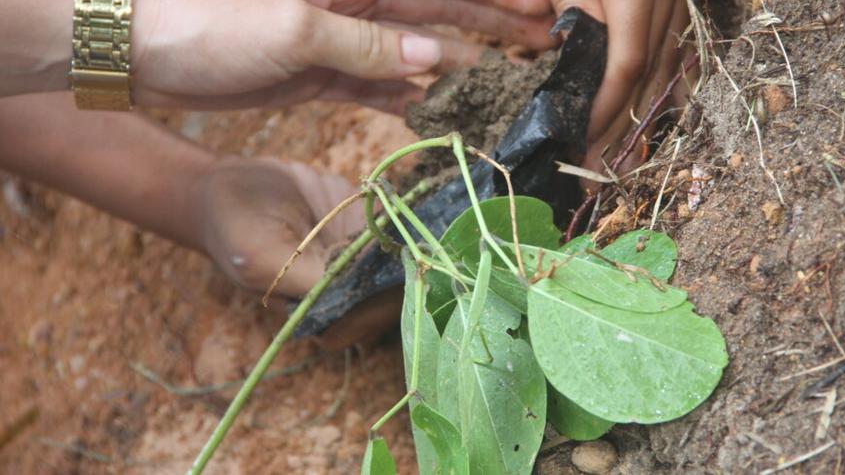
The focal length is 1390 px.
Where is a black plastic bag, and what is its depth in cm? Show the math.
Position in the image: (515, 152)
Edge pixels: (299, 335), (605, 65)
Apparent span = sqrt((605 - 299)**2 + (335 - 65)**2) = 408 px
Physical span ~ 15.0 cm
Depth = focal length * physical span / apparent span = 1390 * 15.0 / 408 = 51.1 cm
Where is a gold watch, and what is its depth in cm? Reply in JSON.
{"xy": [104, 23], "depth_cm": 53.4}
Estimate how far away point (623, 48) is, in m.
0.518
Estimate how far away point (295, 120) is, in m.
0.728
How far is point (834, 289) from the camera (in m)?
0.404
